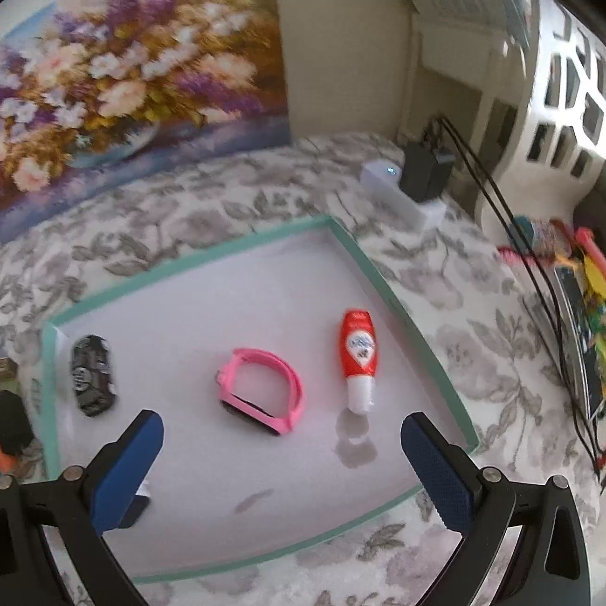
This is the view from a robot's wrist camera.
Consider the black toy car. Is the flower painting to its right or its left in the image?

Right

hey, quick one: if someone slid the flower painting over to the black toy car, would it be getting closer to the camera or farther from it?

Closer

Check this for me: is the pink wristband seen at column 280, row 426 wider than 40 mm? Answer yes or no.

Yes

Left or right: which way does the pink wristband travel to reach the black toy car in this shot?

Left

